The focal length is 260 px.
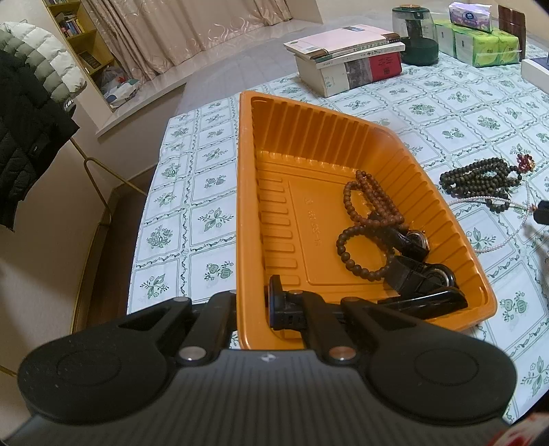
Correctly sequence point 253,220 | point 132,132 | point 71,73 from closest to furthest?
point 253,220 → point 71,73 → point 132,132

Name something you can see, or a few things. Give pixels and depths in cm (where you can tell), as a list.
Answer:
- orange tray (309, 137): 28.1 cm
- table (213, 172): 42.0 cm
- brown wooden bead strand (371, 202)

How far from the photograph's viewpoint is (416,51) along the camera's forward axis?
1.449 ft

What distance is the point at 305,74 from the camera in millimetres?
523

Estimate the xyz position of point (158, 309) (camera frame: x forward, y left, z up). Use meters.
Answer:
(0.076, 0.037, -0.031)

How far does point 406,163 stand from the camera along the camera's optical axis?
256mm

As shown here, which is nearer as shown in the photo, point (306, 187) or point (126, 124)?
point (306, 187)

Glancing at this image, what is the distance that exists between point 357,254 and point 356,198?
80 mm

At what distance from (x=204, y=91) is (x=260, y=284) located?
0.793 meters

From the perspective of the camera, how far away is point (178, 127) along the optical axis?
0.596 metres

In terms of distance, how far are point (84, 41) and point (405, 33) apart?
2124 millimetres

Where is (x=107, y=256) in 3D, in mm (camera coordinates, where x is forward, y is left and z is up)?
(1191, 878, -213)

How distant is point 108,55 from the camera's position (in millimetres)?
1426

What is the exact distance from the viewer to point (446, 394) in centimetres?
3.4

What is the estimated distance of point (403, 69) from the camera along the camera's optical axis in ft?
1.536

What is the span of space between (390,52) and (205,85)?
62.1cm

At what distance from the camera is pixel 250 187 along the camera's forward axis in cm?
14.8

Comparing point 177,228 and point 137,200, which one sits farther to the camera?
point 137,200
